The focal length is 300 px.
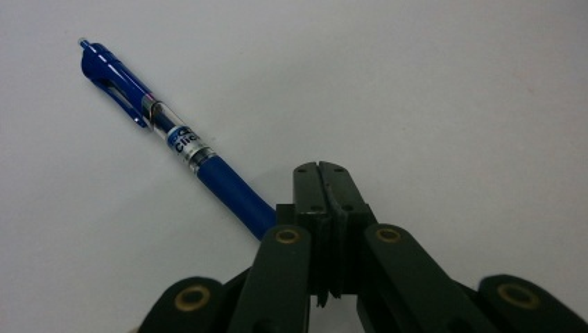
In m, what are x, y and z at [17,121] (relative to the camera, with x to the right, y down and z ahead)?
(-0.127, -0.021, 0.138)

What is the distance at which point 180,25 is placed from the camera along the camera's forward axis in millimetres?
156

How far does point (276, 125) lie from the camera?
13.3 centimetres

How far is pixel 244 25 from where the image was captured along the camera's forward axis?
0.509ft

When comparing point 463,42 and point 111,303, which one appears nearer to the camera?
point 111,303

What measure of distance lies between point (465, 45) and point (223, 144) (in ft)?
0.412

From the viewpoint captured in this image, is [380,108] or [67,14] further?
[67,14]

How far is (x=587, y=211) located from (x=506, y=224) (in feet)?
0.103

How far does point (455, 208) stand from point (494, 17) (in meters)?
0.107

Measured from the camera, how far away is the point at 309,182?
0.087 m

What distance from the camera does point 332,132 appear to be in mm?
131

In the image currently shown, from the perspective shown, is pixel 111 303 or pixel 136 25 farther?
pixel 136 25

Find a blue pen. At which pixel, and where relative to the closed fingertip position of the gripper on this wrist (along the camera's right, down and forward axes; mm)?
(176, 142), offset (-56, -17, 7)

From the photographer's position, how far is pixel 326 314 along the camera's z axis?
0.102 m

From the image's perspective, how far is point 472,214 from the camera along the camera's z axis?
116 mm

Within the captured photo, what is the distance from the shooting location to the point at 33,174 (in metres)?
0.128

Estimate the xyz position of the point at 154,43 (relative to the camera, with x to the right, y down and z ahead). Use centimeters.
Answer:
(-7.1, -6.3, 15.3)

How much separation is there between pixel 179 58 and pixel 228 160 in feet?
0.203
